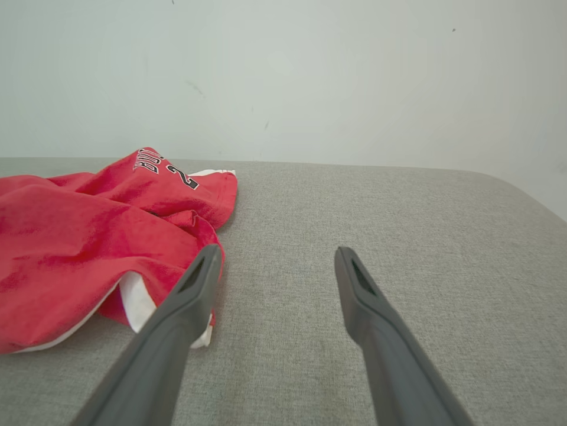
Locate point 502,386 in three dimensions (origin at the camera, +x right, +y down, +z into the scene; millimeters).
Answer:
(128, 101, 164)

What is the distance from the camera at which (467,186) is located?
0.401 metres

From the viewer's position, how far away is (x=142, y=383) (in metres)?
0.057

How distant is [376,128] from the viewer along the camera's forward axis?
664 mm

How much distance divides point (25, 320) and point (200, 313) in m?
0.144

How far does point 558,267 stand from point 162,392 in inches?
13.16

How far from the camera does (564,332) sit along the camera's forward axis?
195mm

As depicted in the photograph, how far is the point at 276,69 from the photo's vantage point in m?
0.615

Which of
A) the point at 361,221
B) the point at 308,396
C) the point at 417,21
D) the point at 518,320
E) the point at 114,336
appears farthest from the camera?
the point at 417,21

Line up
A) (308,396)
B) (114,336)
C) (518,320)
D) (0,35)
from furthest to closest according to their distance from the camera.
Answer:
(0,35) → (518,320) → (114,336) → (308,396)

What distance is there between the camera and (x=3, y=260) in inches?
7.34

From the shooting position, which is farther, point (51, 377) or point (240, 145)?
point (240, 145)

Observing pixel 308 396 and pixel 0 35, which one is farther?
pixel 0 35

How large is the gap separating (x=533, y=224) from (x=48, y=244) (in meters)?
0.463

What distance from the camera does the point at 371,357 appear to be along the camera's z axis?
0.245 feet

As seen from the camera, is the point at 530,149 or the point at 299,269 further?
the point at 530,149

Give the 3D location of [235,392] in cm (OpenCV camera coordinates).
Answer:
(-2.6, 9.9, 15.8)

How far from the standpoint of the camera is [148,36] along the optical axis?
1.958ft

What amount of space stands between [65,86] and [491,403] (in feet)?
2.973

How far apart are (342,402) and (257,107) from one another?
61.6 centimetres

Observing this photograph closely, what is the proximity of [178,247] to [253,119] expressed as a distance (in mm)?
522

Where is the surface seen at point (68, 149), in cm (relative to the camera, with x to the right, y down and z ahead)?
(-57.1, -16.8, 75.0)

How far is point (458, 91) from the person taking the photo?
61.0 centimetres
